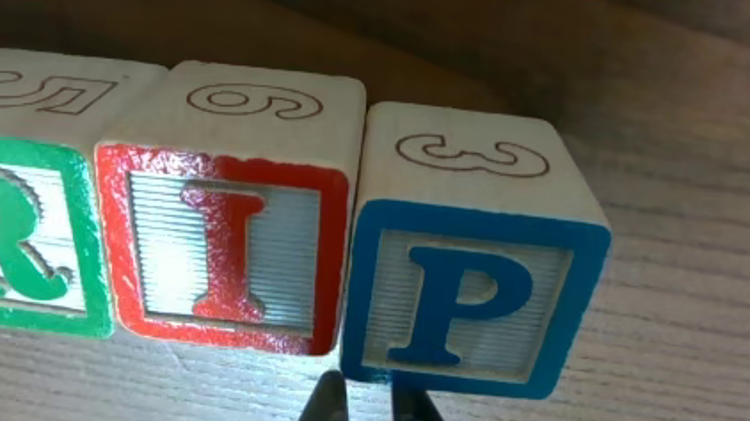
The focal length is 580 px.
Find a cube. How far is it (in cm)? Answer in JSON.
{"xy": [482, 231], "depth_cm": 6.6}
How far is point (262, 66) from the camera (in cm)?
8.9
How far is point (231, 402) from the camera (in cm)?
12.9
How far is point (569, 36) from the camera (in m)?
0.084
